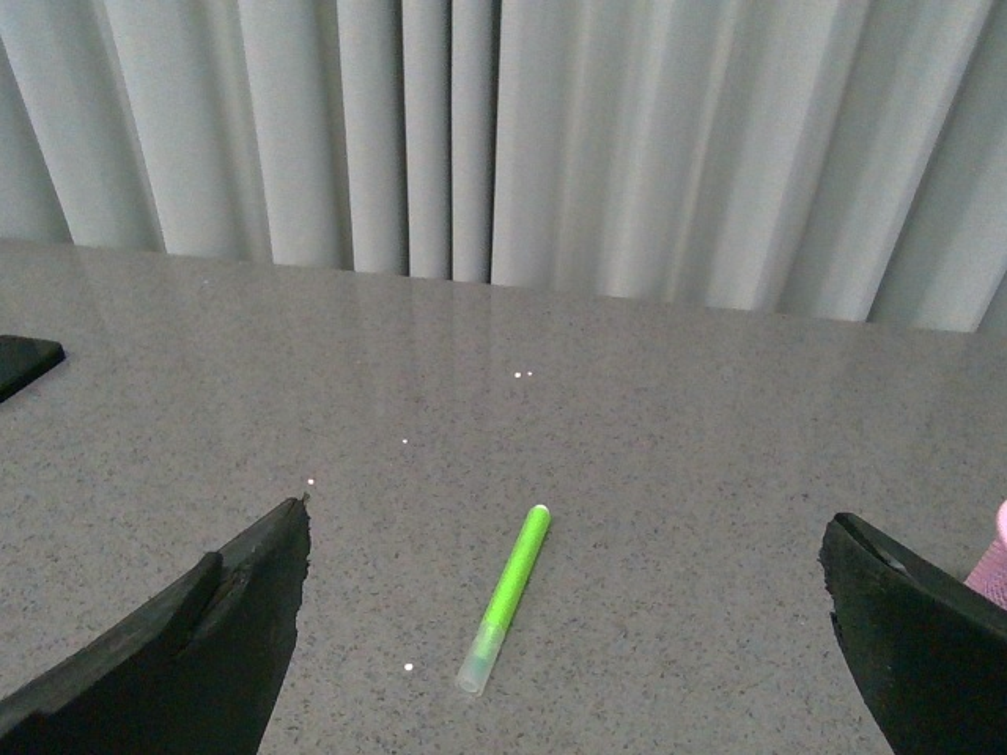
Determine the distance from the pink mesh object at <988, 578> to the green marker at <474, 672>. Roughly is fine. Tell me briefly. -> My estimate is 271 mm.
